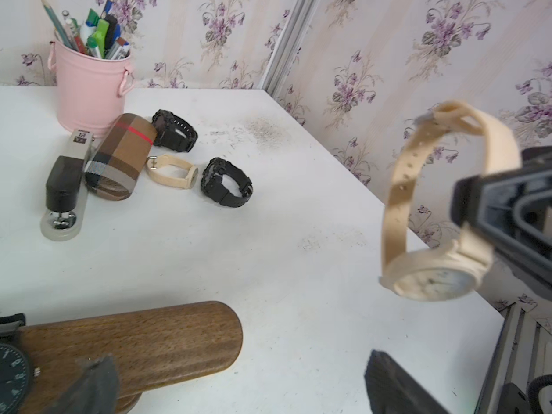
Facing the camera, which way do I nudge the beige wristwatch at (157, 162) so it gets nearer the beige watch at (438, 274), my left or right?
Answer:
left
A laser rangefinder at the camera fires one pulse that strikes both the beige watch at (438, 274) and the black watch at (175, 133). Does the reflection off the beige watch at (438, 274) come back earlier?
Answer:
yes
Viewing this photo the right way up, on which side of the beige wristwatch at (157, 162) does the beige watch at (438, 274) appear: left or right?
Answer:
right
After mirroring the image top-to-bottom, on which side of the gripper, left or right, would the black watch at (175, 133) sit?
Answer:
left
